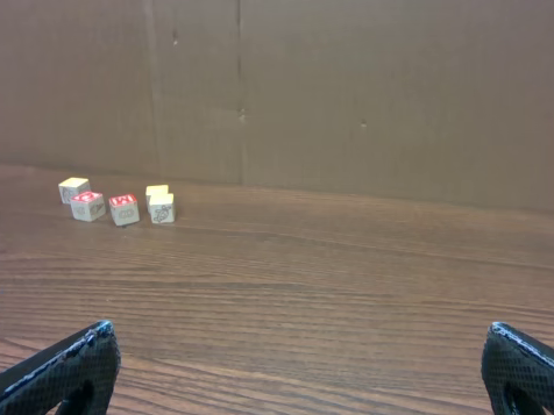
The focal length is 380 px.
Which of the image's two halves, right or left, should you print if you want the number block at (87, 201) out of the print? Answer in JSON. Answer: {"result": "right"}
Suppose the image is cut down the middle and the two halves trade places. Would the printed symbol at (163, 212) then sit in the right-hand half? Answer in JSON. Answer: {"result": "yes"}
